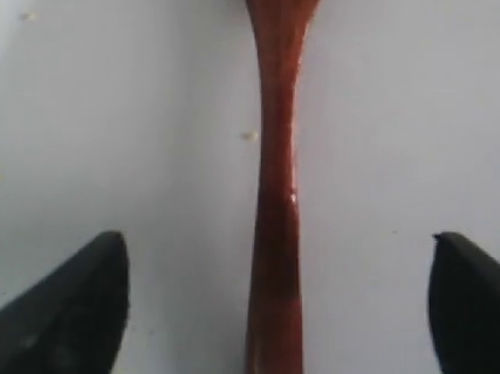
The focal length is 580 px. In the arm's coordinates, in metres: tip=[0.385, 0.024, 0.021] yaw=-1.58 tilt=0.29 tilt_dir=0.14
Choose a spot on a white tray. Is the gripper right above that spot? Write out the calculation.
White tray: at (498, 40)
Where the gripper would land: (284, 245)
Offset right in the image ≈ 0.052 m
Offset up in the image ≈ 0.050 m
Image right, in the arm's axes = (cos(yaw), sin(yaw)) = (cos(-1.58), sin(-1.58)) = (-0.009, -1.000)
Image up, in the arm's axes = (-sin(yaw), cos(yaw)) = (1.000, -0.009)
Move = offset right · image right + offset up · image up = 0.052 · (-0.009, -1.000) + 0.050 · (1.000, -0.009) = (0.050, -0.052) m
Target = tip + move = (0.385, 0.024) + (0.050, -0.052) = (0.435, -0.028) m
Length of the move = √(0.050² + (-0.052)²) = 0.072 m
Lined up (within 0.02 m)? 0.072 ≥ 0.02, so no
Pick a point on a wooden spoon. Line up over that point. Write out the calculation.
Wooden spoon: at (278, 158)
Where the gripper would land: (284, 245)
Offset right in the image ≈ -0.002 m
Offset up in the image ≈ 0.021 m
Image right, in the arm's axes = (cos(yaw), sin(yaw)) = (cos(-1.58), sin(-1.58)) = (-0.009, -1.000)
Image up, in the arm's axes = (-sin(yaw), cos(yaw)) = (1.000, -0.009)
Move = offset right · image right + offset up · image up = -0.002 · (-0.009, -1.000) + 0.021 · (1.000, -0.009) = (0.021, 0.002) m
Target = tip + move = (0.385, 0.024) + (0.021, 0.002) = (0.406, 0.026) m
Length of the move = √(0.021² + 0.002²) = 0.021 m
Already lined up (within 0.02 m)? 0.021 ≥ 0.02, so no
